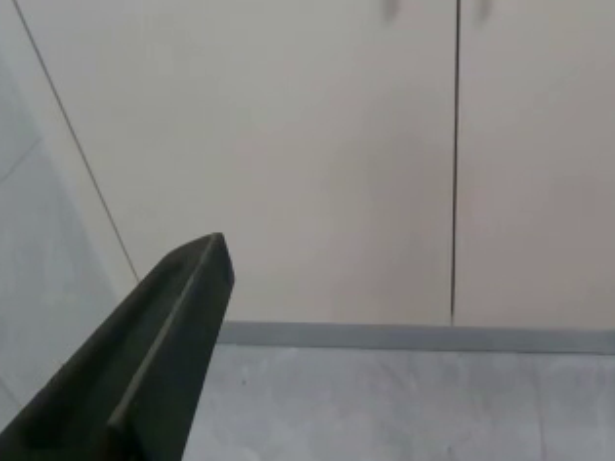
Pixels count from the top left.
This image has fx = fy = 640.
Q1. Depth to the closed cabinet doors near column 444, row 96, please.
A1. I'd say 62.9 centimeters.

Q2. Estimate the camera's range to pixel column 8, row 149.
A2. Roughly 71.5 centimeters from the viewpoint.

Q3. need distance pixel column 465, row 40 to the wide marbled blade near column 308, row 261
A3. I can't find the wide marbled blade in this picture.

